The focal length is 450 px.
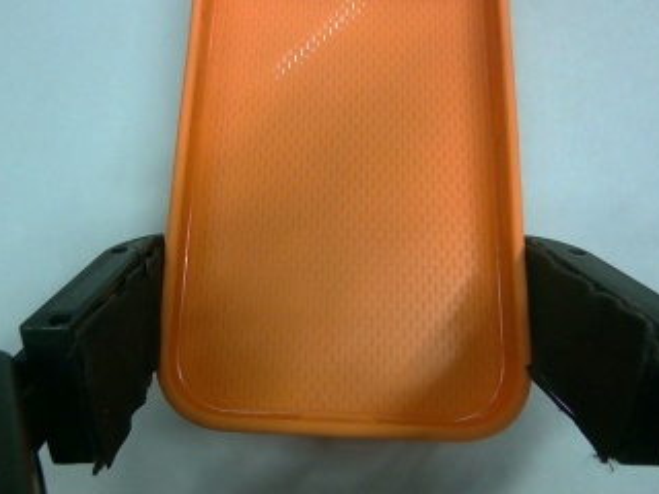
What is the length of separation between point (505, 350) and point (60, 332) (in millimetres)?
79

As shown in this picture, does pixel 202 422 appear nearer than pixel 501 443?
Yes

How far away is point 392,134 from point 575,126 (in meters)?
0.06

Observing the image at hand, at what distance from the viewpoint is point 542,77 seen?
131 millimetres

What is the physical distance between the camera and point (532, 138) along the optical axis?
0.414ft

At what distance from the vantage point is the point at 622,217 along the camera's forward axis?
12.0cm

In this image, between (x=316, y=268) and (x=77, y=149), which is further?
(x=77, y=149)

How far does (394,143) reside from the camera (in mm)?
101

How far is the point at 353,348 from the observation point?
9.0 cm

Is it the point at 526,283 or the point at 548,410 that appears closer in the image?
the point at 526,283

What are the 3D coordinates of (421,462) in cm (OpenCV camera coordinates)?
(2.1, 5.0, 10.5)

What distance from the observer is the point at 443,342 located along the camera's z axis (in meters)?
0.09

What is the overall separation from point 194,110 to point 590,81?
11.0 centimetres

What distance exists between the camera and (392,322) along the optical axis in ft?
0.30

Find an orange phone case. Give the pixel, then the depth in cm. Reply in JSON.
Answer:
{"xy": [347, 206], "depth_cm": 9.7}

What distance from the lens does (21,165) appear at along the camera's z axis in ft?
0.41

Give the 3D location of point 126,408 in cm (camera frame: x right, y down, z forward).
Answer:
(-3.5, 2.8, 7.4)

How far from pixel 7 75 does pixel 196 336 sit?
11.1 cm
